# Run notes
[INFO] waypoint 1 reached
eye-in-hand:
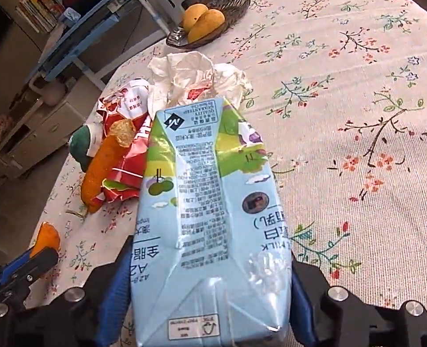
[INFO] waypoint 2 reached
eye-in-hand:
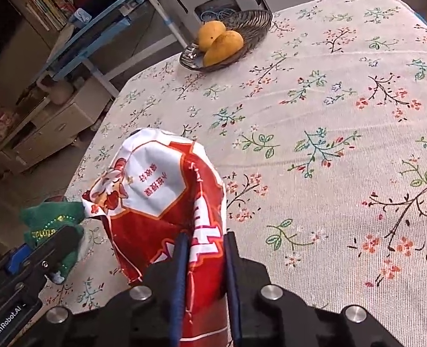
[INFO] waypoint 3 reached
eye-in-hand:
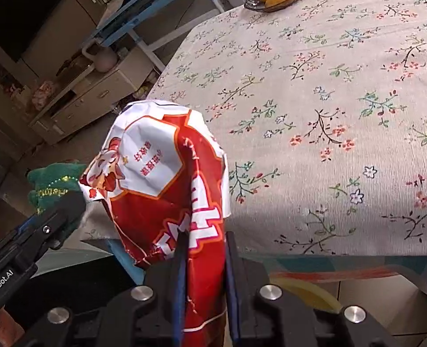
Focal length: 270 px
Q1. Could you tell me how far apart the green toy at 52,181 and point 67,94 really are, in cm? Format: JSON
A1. {"estimate_cm": 220.1}

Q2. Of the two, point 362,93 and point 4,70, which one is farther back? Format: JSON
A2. {"estimate": "point 4,70"}

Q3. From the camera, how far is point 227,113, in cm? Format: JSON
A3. {"estimate_cm": 28.6}

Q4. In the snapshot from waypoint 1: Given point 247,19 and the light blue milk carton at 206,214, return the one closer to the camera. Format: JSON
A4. {"estimate": "light blue milk carton at 206,214"}

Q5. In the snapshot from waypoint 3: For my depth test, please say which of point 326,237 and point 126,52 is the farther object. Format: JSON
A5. {"estimate": "point 126,52"}

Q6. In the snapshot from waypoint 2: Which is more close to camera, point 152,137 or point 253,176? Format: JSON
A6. {"estimate": "point 152,137"}

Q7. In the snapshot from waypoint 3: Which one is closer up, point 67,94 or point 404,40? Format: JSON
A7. {"estimate": "point 404,40"}

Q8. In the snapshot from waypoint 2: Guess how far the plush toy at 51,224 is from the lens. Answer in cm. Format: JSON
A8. {"estimate_cm": 18.2}

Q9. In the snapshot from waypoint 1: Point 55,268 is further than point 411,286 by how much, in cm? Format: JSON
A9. {"estimate_cm": 14.9}

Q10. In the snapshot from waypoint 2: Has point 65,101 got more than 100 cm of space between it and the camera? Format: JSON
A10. {"estimate": true}

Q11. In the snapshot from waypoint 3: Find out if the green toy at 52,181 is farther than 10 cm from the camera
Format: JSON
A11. {"estimate": true}

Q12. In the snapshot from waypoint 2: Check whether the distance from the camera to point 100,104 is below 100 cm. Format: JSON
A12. {"estimate": false}

